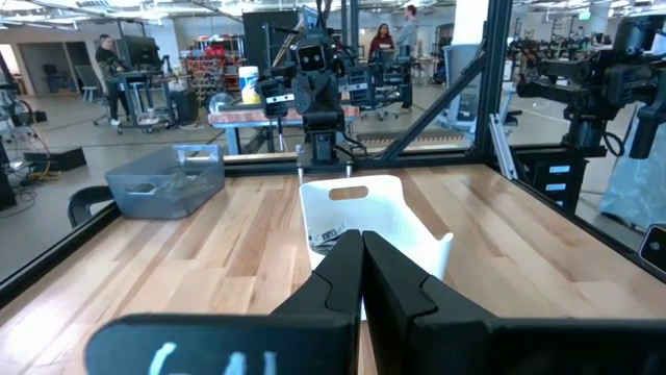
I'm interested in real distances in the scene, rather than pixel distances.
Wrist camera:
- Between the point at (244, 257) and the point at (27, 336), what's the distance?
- It comes to 0.224 metres.
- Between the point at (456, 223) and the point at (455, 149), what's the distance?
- It comes to 0.344 metres.
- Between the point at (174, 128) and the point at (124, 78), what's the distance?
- It comes to 0.816 metres.
